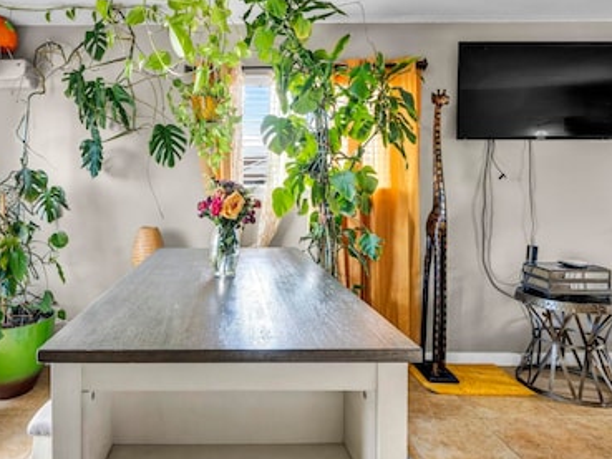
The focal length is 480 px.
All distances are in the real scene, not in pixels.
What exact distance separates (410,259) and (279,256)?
126cm

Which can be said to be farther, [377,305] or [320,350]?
[377,305]

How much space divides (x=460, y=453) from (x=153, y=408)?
168cm

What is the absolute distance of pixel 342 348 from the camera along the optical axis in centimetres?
98

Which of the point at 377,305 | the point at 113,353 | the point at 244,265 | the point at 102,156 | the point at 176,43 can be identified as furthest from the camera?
the point at 377,305

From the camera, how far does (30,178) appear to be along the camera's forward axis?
2503 mm

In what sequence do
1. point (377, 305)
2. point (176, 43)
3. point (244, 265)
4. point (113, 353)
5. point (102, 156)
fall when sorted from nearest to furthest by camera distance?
point (113, 353) < point (176, 43) < point (244, 265) < point (102, 156) < point (377, 305)

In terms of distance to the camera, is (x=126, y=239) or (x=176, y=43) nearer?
(x=176, y=43)

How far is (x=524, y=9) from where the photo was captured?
10.5 ft

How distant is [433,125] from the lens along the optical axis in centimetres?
319

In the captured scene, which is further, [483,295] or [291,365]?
[483,295]

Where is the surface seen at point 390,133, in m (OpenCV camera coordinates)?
(0.44, -0.53, 2.73)

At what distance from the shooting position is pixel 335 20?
3135 mm

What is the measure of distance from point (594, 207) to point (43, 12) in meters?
3.77

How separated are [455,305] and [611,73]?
1.80m

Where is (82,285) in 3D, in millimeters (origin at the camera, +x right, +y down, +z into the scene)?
(-1502, 380, 3052)

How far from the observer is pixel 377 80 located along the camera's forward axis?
8.93 feet

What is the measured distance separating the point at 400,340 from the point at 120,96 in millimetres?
2102

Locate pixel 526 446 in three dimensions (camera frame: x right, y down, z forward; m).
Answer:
(0.98, 0.99, 2.51)

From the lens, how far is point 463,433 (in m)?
2.59

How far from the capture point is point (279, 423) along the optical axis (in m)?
1.28

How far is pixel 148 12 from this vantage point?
1401mm

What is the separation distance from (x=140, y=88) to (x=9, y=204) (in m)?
1.11
